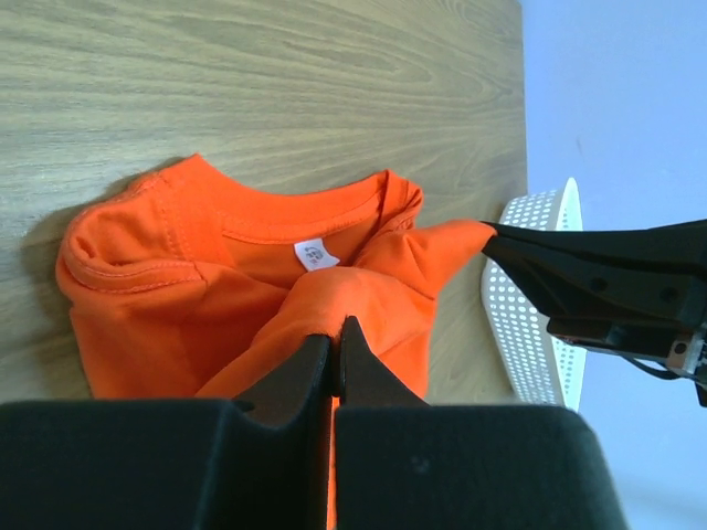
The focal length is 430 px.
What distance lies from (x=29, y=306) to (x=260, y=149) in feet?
0.433

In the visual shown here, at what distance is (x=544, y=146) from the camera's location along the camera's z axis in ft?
2.372

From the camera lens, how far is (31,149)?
0.149 meters

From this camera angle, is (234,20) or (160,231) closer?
(160,231)

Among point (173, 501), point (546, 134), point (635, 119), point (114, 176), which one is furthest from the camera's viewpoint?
point (546, 134)

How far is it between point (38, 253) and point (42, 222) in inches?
0.44

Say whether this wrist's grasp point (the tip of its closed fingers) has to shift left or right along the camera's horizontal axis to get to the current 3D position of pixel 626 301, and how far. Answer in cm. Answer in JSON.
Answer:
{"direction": "right", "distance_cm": 14.3}

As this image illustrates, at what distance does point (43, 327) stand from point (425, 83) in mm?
359

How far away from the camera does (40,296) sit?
15.3 centimetres

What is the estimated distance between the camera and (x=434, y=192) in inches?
16.65

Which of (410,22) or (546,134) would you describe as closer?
(410,22)

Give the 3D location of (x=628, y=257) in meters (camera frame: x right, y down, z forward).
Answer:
(0.142, -0.007, 0.224)

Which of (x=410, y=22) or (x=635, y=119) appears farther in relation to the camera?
(x=635, y=119)

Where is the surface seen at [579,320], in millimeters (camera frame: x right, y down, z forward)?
(135, 30, 261)

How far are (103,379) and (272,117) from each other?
15.8 cm

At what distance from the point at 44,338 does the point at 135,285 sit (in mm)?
35

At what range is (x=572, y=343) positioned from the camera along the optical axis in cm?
27.5

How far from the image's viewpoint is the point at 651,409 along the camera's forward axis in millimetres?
763

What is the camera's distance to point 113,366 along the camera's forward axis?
166 mm

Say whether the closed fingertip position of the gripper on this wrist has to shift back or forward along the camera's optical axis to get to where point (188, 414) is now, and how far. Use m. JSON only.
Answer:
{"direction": "back", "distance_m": 0.117}

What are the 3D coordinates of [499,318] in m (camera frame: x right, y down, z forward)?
(0.176, 0.058, 0.532)

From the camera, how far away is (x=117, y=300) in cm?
16.2

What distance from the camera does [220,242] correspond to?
0.684ft

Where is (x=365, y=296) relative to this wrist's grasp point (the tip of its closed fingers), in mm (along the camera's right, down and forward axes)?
(9, -7, 14)

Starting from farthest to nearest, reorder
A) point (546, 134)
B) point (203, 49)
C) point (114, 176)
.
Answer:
point (546, 134) → point (203, 49) → point (114, 176)

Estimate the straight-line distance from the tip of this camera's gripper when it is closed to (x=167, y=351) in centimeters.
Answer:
7.9

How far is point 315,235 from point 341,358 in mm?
161
